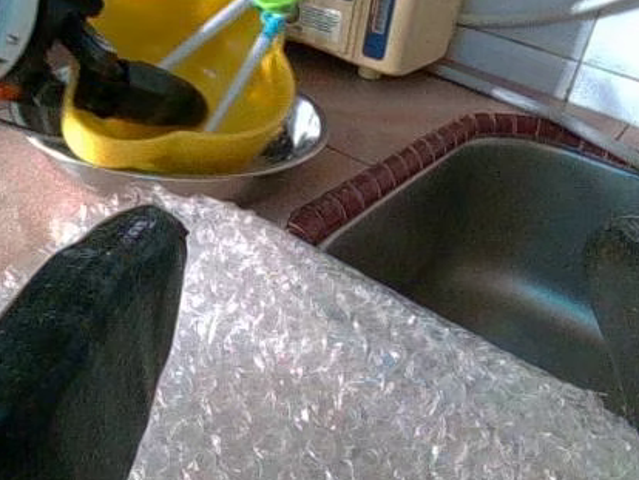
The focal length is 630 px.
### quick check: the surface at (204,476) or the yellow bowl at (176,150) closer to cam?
I'd say the surface at (204,476).

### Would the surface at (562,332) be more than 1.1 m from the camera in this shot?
No

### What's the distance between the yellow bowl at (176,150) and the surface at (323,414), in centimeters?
Around 13.9 cm.

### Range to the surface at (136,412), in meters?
The camera is 0.081 m from the surface at (136,412).

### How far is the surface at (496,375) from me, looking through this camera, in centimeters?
The depth is 19.0 cm.

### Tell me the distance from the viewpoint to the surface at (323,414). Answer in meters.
The depth is 0.175 m.

